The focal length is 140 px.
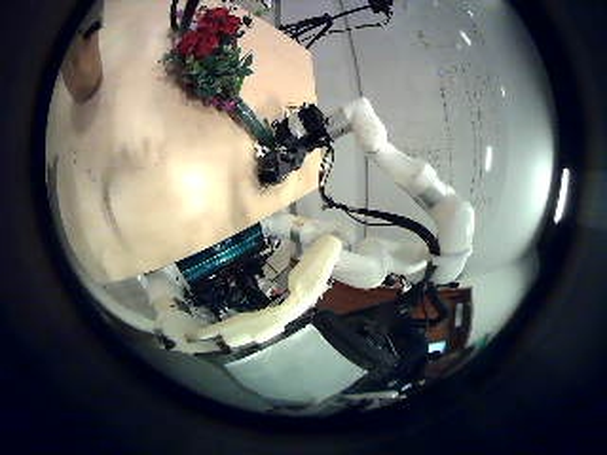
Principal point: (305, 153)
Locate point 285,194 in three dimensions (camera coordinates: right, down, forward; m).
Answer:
(-0.079, 0.159, 0.548)

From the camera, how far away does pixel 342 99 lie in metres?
1.141

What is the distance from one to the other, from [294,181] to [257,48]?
54.0 cm

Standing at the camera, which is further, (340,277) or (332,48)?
(332,48)

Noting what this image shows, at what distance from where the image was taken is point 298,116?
1.198 feet

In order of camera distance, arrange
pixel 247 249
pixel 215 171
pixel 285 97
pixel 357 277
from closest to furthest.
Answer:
pixel 357 277 < pixel 215 171 < pixel 247 249 < pixel 285 97

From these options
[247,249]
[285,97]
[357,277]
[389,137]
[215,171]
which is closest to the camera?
[357,277]

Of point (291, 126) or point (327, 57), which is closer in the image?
point (291, 126)

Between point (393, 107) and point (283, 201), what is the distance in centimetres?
99.9

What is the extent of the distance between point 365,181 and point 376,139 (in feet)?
2.995

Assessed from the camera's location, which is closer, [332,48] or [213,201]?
[213,201]

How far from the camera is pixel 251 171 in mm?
422

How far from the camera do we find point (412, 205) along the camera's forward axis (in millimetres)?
924

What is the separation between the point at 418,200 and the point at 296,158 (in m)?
0.364

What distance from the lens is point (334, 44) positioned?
1086mm

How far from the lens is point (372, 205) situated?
1111 millimetres

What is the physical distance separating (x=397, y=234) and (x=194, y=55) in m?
1.546

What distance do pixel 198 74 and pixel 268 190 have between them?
0.392 metres

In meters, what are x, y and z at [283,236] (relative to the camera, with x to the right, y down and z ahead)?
(-0.077, 0.287, 0.457)

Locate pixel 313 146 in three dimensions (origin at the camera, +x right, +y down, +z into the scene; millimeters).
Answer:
(26, -22, 448)

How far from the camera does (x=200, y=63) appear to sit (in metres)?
0.189

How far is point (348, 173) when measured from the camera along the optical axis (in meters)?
1.203

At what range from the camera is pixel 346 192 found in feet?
4.048
